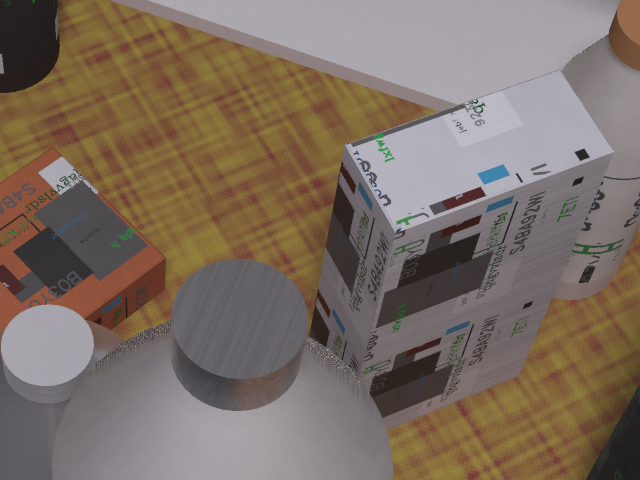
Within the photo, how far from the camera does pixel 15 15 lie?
72.9 centimetres

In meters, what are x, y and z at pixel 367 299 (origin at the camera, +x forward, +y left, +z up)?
(0.600, -0.017, -0.021)

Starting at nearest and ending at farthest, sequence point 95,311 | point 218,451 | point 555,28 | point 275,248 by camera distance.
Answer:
point 218,451 → point 95,311 → point 275,248 → point 555,28

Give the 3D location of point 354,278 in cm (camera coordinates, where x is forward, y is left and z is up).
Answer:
(60.6, -1.2, -1.4)

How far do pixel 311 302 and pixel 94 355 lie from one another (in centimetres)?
17.5

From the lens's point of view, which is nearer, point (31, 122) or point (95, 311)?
point (95, 311)

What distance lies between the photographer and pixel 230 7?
2.622ft

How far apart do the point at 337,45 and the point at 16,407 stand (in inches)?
11.63

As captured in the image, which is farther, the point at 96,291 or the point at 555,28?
the point at 555,28

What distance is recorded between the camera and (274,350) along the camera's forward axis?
36.7cm

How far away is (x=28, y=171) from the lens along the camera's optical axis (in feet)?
2.359

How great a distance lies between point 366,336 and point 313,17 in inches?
9.19

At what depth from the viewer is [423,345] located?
0.643m

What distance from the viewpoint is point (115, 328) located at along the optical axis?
0.716 m

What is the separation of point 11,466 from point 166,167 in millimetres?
223

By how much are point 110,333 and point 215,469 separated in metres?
0.219

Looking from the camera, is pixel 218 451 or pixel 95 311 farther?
pixel 95 311

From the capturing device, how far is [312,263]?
2.433 ft

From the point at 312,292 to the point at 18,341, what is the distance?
0.206 metres

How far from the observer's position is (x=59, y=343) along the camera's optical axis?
553mm

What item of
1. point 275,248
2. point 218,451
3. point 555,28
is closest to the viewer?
point 218,451

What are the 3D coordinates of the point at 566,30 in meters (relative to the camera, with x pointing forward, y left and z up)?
(0.811, -0.118, 0.100)

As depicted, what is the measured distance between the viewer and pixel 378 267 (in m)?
0.578
